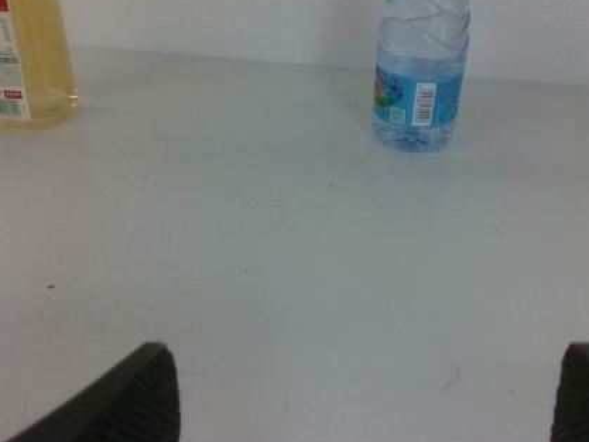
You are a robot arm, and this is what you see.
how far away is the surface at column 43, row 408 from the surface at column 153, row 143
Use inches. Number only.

9.7

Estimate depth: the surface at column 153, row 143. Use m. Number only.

0.480

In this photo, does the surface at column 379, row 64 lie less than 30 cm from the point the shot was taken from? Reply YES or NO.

NO

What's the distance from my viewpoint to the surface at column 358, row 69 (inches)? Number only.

24.5

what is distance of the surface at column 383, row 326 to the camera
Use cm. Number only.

32.0

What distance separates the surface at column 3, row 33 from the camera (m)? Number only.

0.445

